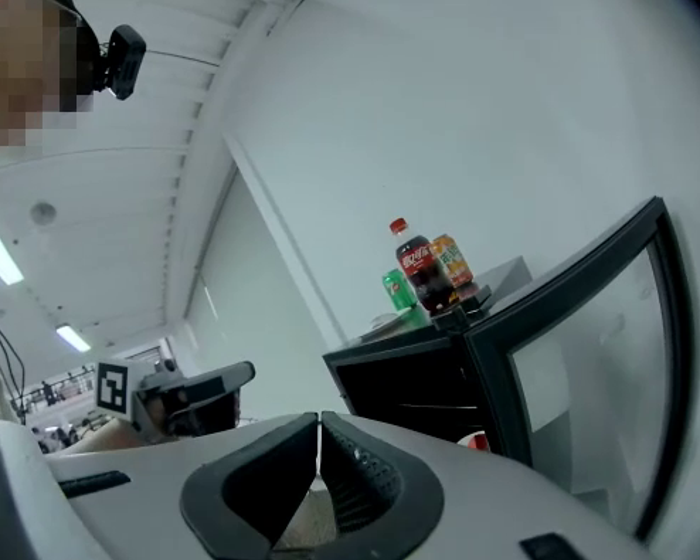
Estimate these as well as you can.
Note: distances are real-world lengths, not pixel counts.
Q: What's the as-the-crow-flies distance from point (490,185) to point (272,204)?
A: Somewhere around 95.1 centimetres.
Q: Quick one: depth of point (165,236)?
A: About 198.0 centimetres.
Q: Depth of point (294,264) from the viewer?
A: The camera is 101.3 centimetres from point (294,264).
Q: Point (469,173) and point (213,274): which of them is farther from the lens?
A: Probably point (213,274).
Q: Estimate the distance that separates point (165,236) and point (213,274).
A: Estimated: 83.5 centimetres.
